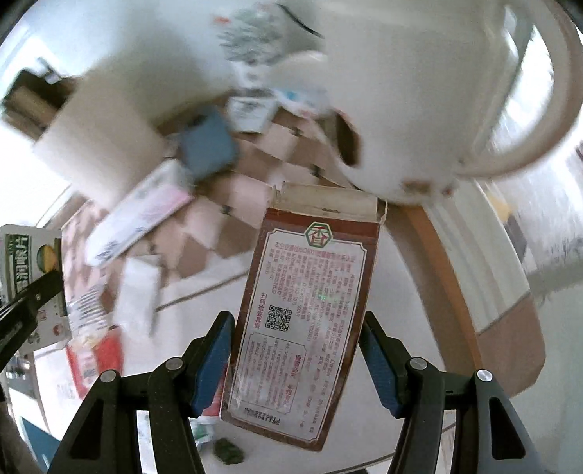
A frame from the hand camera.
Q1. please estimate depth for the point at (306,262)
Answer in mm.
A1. ~93 millimeters

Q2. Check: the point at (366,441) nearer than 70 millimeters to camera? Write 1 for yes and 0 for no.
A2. 0

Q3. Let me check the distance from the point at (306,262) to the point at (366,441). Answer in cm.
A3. ~18.4 centimeters

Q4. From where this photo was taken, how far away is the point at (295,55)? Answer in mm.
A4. ~272 millimeters

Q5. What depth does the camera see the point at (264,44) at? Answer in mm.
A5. ~250 millimeters

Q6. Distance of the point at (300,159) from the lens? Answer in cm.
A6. ~26.6 centimeters

